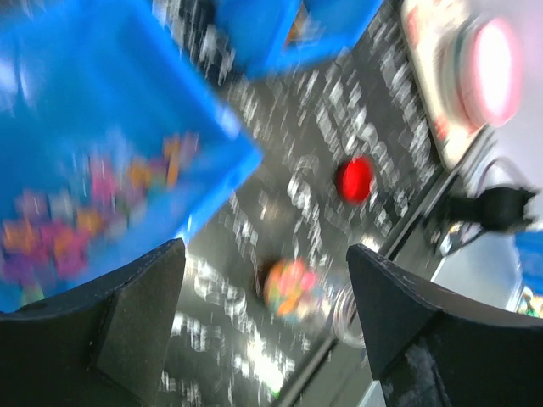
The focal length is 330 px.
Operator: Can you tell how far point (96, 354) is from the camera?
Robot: ~7.4 centimeters
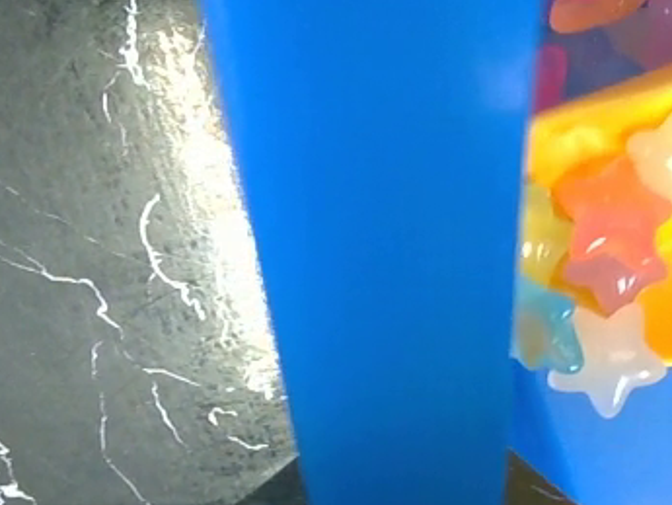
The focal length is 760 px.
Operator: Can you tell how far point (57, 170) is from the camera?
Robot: ~21.6 centimeters
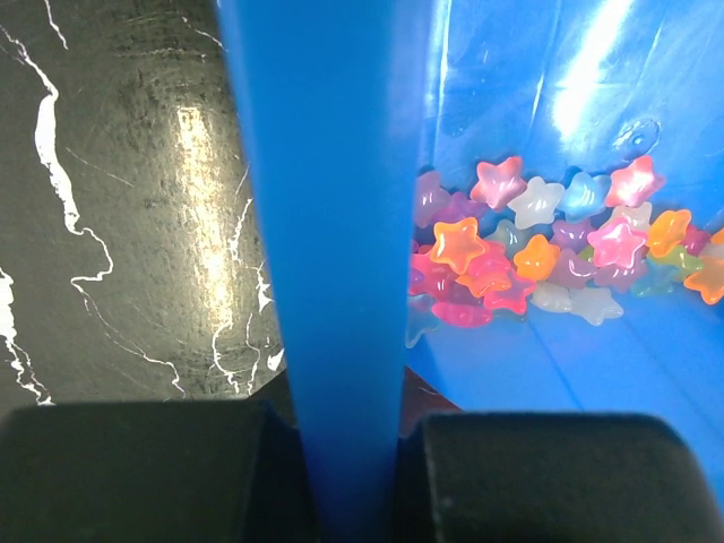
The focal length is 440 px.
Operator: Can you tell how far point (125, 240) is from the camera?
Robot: ~16.8 centimeters
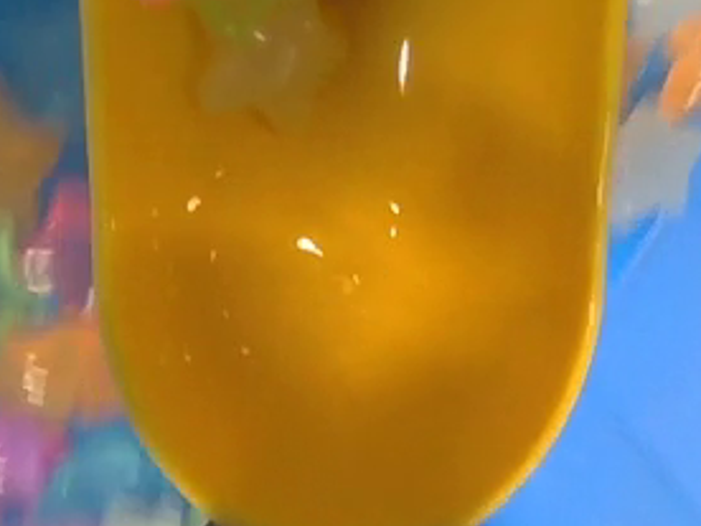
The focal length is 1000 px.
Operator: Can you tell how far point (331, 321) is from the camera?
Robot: ~11.8 centimeters
